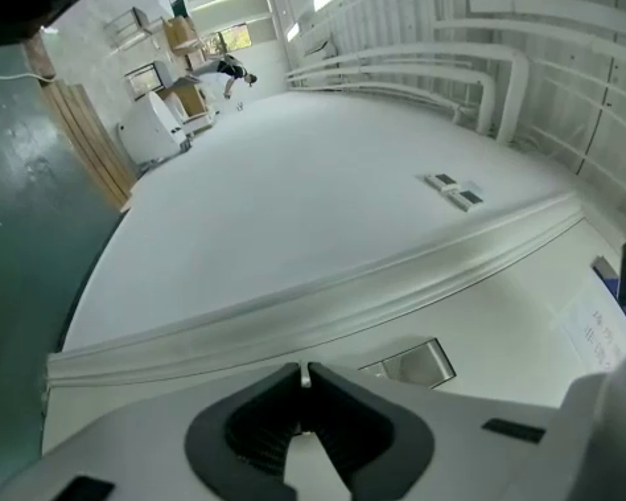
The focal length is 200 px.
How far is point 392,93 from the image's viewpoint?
1.638m

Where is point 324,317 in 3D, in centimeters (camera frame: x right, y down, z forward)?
(2.0, 11.4, 32.7)

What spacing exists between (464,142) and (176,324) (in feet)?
4.414

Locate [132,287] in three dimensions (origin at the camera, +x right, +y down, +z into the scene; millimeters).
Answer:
(-528, 101, 448)

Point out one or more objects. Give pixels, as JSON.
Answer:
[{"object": "key", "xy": [303, 382]}]

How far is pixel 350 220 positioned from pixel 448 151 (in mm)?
658

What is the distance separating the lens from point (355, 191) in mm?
605

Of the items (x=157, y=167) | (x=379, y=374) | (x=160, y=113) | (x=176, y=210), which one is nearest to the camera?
(x=379, y=374)

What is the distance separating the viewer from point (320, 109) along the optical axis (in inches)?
68.71

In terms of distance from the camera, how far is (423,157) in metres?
0.721

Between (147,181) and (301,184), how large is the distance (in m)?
1.425

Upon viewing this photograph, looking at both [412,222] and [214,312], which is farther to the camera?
[412,222]

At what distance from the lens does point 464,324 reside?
291mm

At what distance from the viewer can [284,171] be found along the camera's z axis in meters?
0.796

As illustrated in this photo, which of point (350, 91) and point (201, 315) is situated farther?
point (350, 91)

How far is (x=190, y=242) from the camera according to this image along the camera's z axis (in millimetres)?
552

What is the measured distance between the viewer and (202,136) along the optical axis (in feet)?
6.769

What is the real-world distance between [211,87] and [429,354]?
5.470 metres
